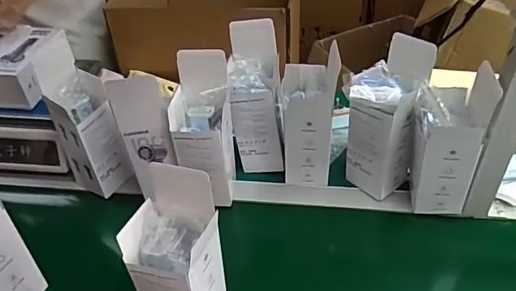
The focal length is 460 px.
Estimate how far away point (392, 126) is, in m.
0.65
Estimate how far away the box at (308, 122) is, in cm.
71.1
